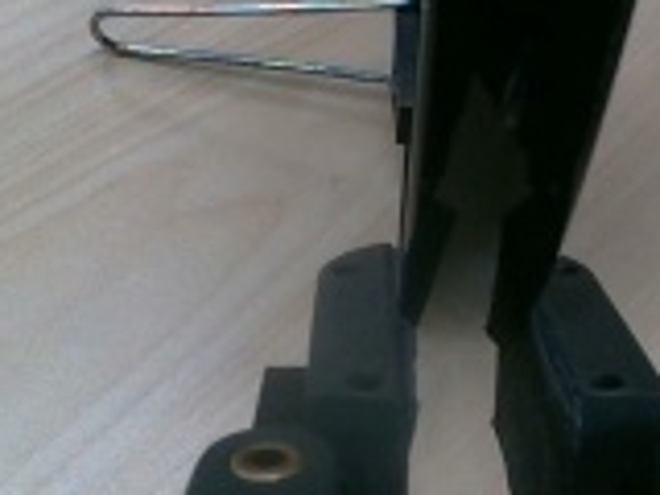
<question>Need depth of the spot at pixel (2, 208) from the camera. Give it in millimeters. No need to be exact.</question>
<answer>186 mm.</answer>
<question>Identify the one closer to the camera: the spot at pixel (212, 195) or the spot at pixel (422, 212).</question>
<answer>The spot at pixel (422, 212).</answer>
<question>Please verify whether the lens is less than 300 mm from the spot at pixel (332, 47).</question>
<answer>Yes.</answer>
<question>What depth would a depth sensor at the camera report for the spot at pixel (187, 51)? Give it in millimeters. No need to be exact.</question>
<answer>212 mm.</answer>
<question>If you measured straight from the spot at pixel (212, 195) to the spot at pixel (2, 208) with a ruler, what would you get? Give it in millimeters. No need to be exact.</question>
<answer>43 mm.</answer>
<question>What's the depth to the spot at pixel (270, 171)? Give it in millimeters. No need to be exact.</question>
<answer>202 mm.</answer>
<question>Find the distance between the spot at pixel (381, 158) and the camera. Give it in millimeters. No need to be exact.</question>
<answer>208 mm.</answer>
